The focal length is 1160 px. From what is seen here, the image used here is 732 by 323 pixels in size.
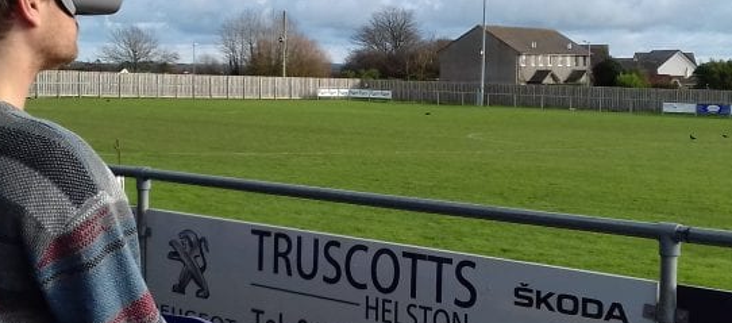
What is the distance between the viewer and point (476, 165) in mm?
24785

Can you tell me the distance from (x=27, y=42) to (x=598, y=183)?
65.8 feet

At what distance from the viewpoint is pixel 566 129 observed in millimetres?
43977

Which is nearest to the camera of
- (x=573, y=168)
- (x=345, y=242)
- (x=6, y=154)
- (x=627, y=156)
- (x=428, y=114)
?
(x=6, y=154)

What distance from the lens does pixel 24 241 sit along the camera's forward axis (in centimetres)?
174

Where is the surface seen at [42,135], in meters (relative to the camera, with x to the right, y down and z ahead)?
(-0.50, -0.04, 1.77)

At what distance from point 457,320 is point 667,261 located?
0.81 m

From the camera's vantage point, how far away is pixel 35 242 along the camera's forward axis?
5.69 feet

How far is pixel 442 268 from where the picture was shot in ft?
13.2

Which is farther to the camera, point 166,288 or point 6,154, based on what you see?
point 166,288

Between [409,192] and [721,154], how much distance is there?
15.3m

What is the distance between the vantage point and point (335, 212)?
15360 millimetres

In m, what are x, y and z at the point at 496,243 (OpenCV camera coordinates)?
(1.44, 0.91, 12.96)

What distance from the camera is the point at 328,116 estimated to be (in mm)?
50320

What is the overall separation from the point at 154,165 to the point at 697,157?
14438mm

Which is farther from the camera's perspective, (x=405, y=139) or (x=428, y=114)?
(x=428, y=114)

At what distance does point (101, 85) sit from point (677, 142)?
50.9m

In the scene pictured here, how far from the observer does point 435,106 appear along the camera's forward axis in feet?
249

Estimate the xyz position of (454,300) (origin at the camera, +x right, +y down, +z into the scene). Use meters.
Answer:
(0.30, 0.48, 4.02)

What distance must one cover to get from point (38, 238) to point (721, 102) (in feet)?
245

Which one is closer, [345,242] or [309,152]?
[345,242]

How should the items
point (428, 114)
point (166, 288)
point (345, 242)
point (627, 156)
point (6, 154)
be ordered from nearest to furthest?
point (6, 154), point (345, 242), point (166, 288), point (627, 156), point (428, 114)

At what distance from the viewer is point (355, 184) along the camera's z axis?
65.0 feet
